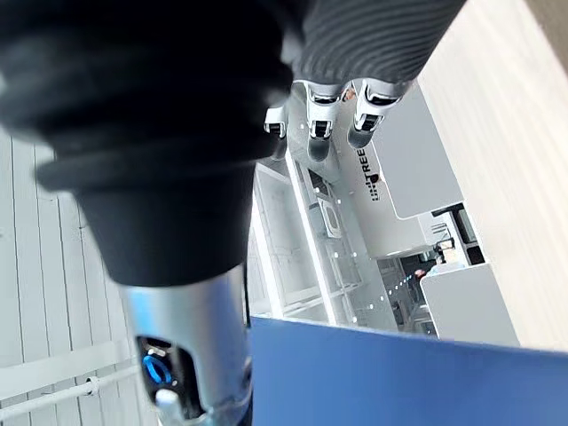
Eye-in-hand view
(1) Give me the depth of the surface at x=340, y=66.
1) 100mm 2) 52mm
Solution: 1
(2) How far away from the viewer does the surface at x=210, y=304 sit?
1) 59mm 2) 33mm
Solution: 1
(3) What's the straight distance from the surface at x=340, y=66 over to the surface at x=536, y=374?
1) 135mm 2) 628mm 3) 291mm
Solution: 1
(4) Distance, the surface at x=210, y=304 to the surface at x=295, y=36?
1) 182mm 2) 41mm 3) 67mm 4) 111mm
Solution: 3
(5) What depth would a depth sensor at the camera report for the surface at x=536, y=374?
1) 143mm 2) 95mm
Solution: 2
